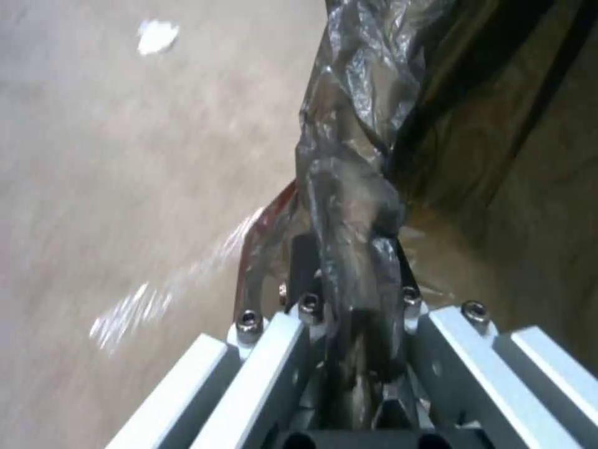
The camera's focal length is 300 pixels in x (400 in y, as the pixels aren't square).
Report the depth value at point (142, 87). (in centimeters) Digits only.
61.5
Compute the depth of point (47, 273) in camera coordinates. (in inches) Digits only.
15.7
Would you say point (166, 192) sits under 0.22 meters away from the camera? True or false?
False.
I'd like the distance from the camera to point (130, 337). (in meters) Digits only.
0.375
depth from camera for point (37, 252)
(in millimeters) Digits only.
411
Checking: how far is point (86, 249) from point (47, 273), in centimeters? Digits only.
4.9
